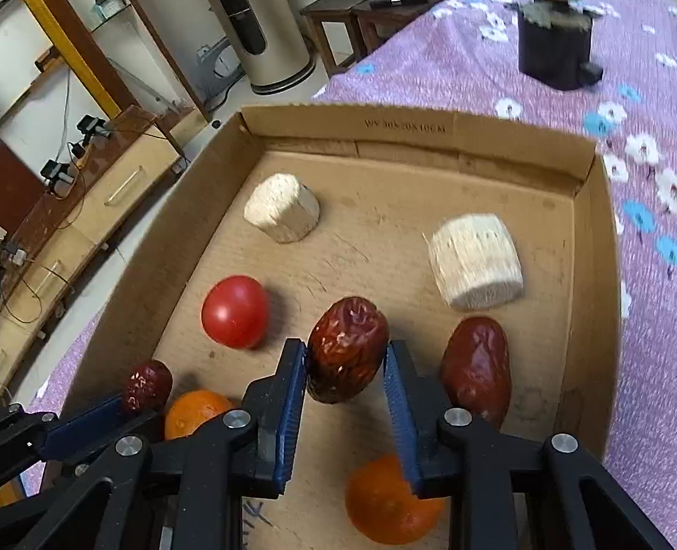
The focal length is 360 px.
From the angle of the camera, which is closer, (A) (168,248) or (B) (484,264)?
(B) (484,264)

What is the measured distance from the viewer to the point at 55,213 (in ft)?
3.998

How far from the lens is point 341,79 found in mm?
253

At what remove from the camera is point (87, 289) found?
138.4cm

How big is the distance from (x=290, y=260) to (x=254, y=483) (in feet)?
0.404

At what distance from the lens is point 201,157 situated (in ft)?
0.602

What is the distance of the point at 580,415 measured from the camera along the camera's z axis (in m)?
0.102

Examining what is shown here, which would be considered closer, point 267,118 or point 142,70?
point 267,118

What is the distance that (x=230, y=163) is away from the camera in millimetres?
202

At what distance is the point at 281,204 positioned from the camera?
0.540ft

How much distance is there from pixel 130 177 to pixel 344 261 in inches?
61.52

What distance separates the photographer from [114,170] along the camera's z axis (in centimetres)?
129.9

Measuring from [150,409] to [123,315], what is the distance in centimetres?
5.2

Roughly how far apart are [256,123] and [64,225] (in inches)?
59.46

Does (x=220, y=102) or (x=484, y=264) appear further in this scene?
(x=220, y=102)

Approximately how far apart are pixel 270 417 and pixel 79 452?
0.293 feet

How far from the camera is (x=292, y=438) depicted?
0.282ft

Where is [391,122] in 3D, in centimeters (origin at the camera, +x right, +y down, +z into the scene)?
(2.7, -7.6, 16.9)

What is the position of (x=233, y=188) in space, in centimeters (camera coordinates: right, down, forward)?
(-6.4, -5.2, 20.8)

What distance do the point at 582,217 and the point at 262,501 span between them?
0.191 metres

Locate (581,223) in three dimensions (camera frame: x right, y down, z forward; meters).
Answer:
(0.117, -0.023, 0.144)

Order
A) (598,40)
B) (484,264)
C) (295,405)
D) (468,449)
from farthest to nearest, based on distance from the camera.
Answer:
(598,40), (484,264), (295,405), (468,449)

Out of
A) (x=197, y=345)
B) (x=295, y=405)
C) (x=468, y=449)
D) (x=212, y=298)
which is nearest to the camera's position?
(x=468, y=449)
